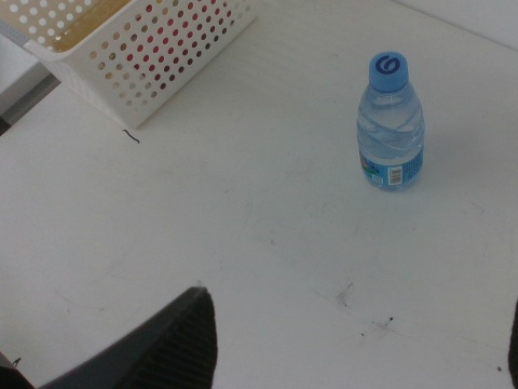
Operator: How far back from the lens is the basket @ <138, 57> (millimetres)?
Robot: 544 millimetres.
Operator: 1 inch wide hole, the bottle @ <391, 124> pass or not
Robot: no
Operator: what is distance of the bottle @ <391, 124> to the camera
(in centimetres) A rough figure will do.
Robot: 43 centimetres from the camera.
